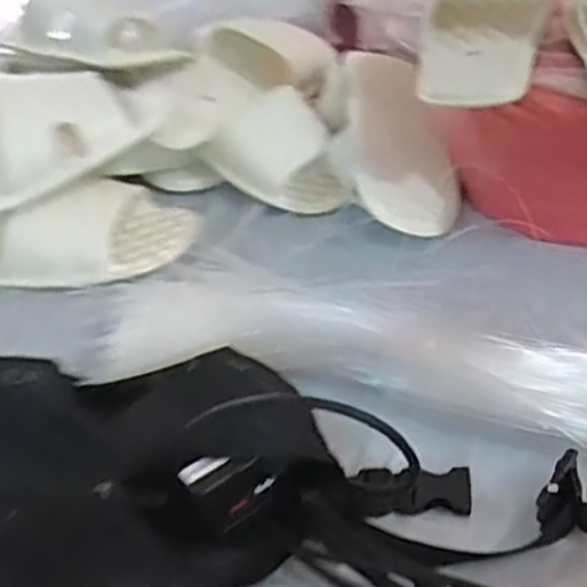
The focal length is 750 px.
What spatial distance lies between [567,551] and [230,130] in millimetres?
458

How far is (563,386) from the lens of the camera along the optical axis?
42.0 cm

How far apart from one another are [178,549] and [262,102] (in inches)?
17.28

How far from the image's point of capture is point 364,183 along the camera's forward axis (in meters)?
0.596

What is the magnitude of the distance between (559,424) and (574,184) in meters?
0.223

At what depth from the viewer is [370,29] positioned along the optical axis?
988 mm

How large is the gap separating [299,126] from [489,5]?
0.193m

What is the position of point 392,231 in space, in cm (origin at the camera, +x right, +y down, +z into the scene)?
(7.9, -4.9, 59.6)

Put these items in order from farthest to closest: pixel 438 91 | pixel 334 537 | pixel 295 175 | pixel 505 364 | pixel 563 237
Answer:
pixel 295 175, pixel 563 237, pixel 438 91, pixel 505 364, pixel 334 537

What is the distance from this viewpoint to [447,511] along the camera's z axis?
40.7 cm

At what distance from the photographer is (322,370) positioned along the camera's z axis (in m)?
0.467

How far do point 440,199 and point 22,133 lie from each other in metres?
0.322

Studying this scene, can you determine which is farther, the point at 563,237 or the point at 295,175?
the point at 295,175

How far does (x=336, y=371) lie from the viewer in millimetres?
469

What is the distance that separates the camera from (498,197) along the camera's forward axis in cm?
62.5

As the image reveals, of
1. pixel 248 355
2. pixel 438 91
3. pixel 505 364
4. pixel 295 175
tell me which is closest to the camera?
pixel 505 364

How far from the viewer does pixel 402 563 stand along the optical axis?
0.371 m

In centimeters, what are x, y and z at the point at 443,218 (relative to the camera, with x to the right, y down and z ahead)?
(12.3, -6.1, 61.3)

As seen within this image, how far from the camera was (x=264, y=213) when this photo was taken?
2.168ft

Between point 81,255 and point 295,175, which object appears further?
point 295,175

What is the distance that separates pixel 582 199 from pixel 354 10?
54.3cm

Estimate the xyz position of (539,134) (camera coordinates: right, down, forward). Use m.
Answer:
(0.184, -0.119, 0.556)

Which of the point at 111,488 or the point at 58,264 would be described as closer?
the point at 111,488
